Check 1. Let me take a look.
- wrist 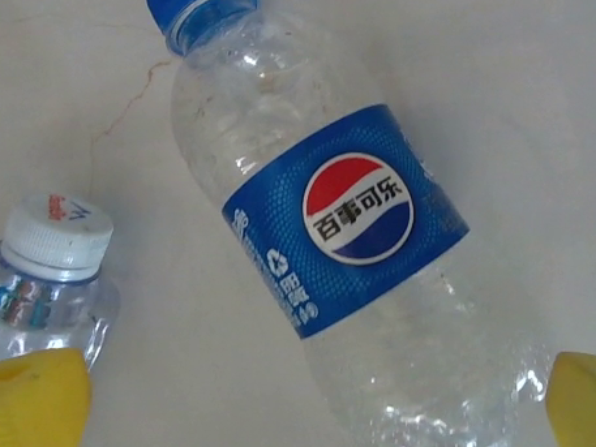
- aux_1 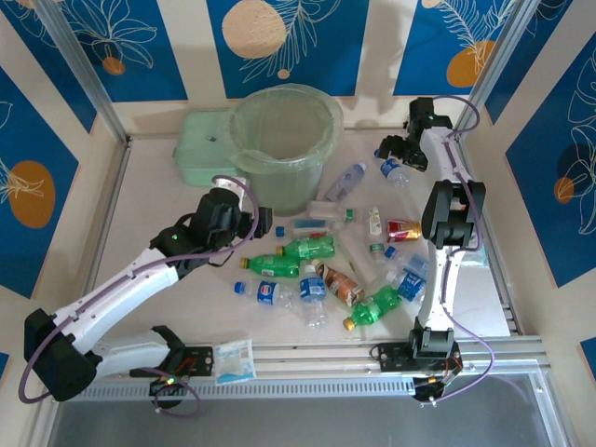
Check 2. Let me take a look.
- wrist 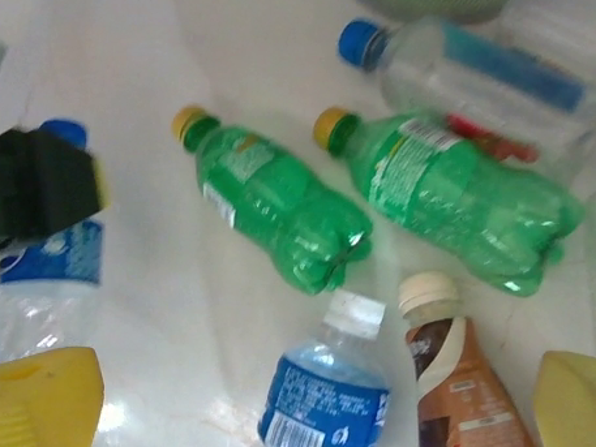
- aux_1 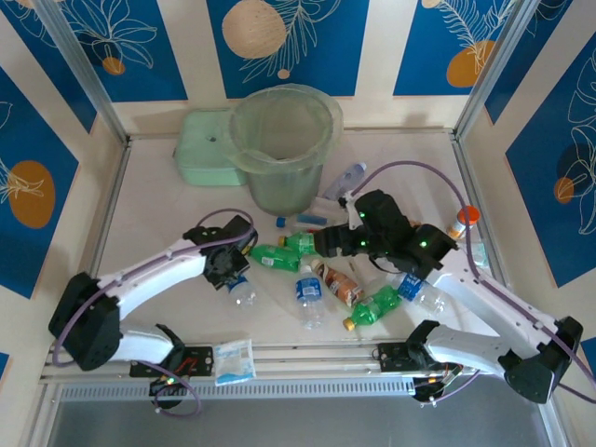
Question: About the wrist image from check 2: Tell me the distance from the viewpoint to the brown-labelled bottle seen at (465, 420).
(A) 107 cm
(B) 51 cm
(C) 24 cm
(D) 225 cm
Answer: C

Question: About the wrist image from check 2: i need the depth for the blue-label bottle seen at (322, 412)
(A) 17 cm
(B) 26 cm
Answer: B

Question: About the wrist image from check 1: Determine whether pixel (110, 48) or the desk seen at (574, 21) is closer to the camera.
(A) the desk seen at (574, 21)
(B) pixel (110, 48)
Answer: A

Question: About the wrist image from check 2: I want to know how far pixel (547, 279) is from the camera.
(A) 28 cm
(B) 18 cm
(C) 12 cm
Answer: A

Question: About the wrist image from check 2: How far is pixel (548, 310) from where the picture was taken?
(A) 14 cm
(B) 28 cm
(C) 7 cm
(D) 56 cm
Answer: B

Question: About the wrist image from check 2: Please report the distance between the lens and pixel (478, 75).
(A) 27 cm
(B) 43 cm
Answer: A

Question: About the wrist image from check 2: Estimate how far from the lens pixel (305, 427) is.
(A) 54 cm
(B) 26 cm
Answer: B

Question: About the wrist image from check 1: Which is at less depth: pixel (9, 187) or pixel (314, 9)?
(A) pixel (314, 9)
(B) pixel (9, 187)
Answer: A

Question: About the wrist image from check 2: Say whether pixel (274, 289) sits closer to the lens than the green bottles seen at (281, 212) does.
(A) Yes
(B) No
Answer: B

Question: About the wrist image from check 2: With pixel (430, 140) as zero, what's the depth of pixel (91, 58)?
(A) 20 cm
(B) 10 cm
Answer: A

